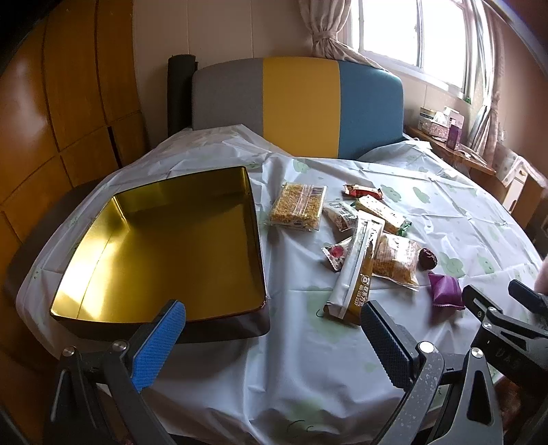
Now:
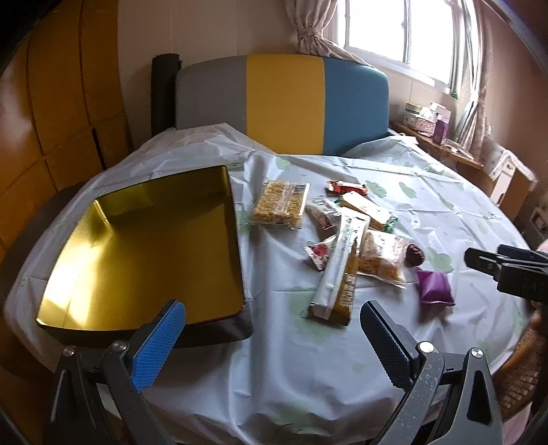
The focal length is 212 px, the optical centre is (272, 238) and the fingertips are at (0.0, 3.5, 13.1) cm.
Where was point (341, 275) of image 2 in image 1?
[356, 276]
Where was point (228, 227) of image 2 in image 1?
[246, 227]
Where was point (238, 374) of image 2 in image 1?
[253, 370]
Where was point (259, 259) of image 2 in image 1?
[276, 259]
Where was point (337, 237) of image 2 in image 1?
[354, 239]
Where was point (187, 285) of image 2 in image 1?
[203, 282]
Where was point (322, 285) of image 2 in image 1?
[338, 285]
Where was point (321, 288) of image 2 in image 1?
[337, 288]
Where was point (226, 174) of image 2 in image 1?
[246, 175]
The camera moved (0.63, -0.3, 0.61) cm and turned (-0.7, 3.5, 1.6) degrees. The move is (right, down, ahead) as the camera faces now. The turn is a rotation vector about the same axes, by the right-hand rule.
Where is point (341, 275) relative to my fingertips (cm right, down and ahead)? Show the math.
Same point in image 1: (356, 276)
Lens distortion: small
Without the rotation = (356, 276) rotated by (0.7, -3.5, -1.6) degrees = (342, 270)
Parallax in y = 270 - 275 = -5 px, too small to triangulate
Depth ≈ 21.5 cm
Right of the camera ≈ 7.4 cm
Down from the camera ≈ 3.9 cm
Offset = (right, down, depth) - fingertips = (7.4, 3.9, 21.5) - (0.0, 3.5, 13.1) = (7.4, 0.4, 8.4) cm
Would the fingertips close on that exact spot? no
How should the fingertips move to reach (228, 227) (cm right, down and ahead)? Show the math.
Same point in image 1: (246, 227)
Lens distortion: small
Without the rotation = (246, 227) rotated by (0.7, -3.5, -1.6) degrees = (232, 225)
Parallax in x = 232 - 228 = 4 px, too small to triangulate
Depth ≈ 29.3 cm
Right of the camera = (x - centre x) * depth / focal length = (228 - 272) * 29.3 / 212 = -6.1 cm
Down from the camera = (y - centre y) * depth / focal length = (227 - 238) * 29.3 / 212 = -1.5 cm
Offset = (right, down, depth) - fingertips = (-6.1, -1.5, 29.3) - (0.0, 3.5, 13.1) = (-6.1, -5.0, 16.2) cm
Would the fingertips close on that exact spot? no
